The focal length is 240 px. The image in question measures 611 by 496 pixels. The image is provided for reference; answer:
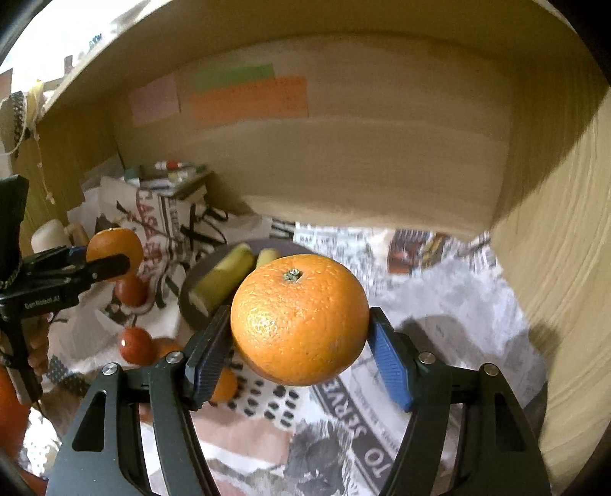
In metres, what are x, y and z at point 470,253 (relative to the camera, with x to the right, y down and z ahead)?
(0.282, 0.000, 0.315)

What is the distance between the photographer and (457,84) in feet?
0.647

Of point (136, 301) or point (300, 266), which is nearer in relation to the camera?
point (300, 266)

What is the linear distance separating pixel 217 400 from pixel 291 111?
0.360m

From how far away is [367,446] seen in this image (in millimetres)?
135

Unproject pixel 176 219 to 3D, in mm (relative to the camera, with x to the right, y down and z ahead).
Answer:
(-189, -51, 325)

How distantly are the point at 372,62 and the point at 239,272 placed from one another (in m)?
0.328

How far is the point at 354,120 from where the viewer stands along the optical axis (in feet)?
0.921

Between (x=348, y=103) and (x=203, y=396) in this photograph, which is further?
(x=348, y=103)

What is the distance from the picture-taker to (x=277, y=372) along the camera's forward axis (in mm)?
82

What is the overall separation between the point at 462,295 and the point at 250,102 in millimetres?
419

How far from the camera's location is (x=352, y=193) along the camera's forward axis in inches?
13.66

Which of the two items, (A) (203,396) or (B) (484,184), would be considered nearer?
(A) (203,396)

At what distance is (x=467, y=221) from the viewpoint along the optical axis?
306 mm

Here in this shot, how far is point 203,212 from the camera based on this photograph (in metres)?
0.342

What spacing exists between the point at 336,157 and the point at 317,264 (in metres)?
0.266

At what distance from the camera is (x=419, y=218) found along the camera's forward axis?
33.6cm

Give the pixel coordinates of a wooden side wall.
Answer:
(565, 267)
